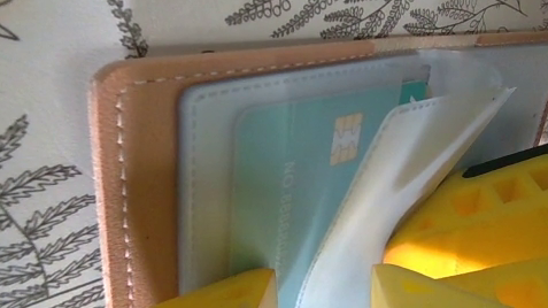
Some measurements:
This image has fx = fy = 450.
Between the card holder near x=130, y=182 and the teal card near x=291, y=182, the end effector is closest to the teal card.
